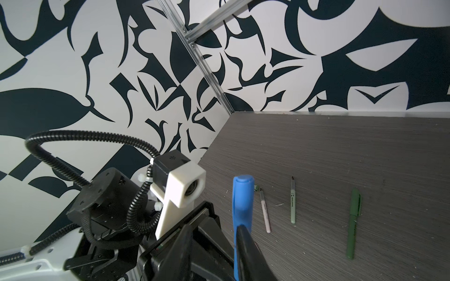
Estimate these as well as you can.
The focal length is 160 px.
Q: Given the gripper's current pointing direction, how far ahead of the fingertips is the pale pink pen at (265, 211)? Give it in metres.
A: 0.249 metres
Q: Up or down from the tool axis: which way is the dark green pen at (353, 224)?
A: down
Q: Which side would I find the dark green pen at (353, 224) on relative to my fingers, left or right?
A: right
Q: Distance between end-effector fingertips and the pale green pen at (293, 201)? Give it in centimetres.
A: 39.6 centimetres
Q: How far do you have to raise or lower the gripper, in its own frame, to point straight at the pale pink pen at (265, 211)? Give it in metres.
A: 0.274 metres down
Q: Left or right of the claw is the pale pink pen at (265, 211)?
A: right
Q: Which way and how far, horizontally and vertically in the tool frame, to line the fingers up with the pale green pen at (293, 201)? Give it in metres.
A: 0.212 metres to the right / 0.232 metres down
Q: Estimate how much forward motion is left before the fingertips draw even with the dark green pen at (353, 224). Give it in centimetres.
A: 15.4 centimetres
